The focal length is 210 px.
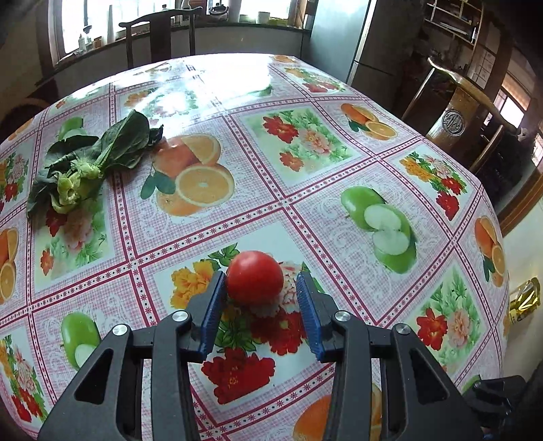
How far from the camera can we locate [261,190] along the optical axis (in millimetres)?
171

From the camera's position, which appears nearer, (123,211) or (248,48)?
(123,211)

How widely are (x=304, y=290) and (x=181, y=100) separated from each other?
9.55 inches

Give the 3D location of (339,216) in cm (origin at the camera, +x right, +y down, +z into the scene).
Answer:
(6.4, -0.5, 16.2)

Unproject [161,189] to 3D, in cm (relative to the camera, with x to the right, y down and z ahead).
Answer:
(-8.3, -2.7, 15.7)

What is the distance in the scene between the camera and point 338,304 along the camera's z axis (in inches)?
5.01

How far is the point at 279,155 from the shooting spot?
0.192 meters

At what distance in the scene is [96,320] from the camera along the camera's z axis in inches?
3.83

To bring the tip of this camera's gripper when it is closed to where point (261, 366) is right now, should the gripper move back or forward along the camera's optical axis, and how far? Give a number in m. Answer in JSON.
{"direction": "back", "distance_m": 0.028}

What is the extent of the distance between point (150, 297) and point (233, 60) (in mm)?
364

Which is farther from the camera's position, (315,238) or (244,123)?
(244,123)

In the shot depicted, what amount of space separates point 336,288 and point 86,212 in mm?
213

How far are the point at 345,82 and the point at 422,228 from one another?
4.181 feet

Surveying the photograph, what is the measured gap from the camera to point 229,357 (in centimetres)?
10.3

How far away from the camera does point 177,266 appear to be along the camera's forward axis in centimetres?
12.9

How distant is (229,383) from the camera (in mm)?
94

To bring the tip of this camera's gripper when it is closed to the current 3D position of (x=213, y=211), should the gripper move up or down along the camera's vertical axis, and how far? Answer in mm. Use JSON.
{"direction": "up", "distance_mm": 43}

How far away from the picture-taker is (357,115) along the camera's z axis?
251 millimetres

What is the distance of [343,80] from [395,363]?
1.420 m

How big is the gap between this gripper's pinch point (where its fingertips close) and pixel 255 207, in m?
0.056

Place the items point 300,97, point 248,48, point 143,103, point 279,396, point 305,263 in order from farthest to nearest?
point 248,48, point 300,97, point 143,103, point 305,263, point 279,396

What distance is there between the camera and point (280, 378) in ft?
0.323

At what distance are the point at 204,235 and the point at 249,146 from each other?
99 mm

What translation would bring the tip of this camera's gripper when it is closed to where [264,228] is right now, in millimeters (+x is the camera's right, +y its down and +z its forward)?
(3, -30, 23)

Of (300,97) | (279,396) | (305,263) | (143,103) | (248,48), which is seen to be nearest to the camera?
(279,396)

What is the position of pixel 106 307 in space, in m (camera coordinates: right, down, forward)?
(-0.104, 0.057, 0.104)
